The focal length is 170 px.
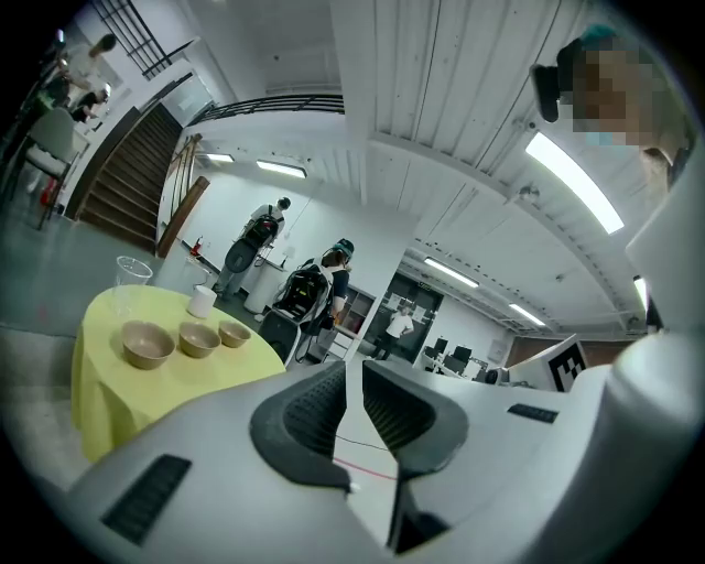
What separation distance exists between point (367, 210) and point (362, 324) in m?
1.82

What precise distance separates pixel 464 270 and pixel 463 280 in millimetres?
427

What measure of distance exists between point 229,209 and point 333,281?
11.127ft

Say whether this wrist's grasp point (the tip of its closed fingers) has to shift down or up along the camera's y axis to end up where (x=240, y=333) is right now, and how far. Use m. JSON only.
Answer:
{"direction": "down", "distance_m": 0.127}

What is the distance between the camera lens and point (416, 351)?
13.278 ft

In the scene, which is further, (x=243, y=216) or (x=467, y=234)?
(x=243, y=216)

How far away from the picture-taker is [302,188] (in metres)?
2.87

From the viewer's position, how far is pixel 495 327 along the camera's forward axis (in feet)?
12.21

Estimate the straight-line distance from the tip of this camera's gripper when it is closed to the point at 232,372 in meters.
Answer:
0.42

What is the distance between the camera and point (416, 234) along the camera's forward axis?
118.97 inches

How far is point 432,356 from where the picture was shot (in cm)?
365.6

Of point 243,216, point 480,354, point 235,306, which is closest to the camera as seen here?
point 235,306

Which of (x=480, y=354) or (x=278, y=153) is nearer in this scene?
(x=278, y=153)

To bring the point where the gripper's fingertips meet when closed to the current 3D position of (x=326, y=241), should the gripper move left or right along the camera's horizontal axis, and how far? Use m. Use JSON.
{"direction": "left", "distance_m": 0.407}

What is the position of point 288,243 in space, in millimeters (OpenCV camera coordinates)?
(-1061, -610, 2641)

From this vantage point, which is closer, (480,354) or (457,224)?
(457,224)

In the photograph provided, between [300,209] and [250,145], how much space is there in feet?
5.85

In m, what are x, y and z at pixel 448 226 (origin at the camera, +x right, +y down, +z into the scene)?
(1.549, -0.865, 2.367)

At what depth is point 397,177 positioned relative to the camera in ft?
6.58

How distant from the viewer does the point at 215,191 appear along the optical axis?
3101mm

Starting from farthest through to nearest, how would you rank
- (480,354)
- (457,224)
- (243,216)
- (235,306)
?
(480,354), (243,216), (457,224), (235,306)

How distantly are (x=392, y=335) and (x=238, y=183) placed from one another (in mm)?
5036

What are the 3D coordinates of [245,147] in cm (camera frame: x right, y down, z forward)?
(-218.1, -273.8, 250.7)

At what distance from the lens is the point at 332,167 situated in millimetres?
2406

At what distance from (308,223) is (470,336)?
4730mm

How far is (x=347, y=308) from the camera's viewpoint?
2.24 meters

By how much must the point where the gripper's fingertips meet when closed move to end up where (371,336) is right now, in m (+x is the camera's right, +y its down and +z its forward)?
(0.500, 1.371, 3.966)
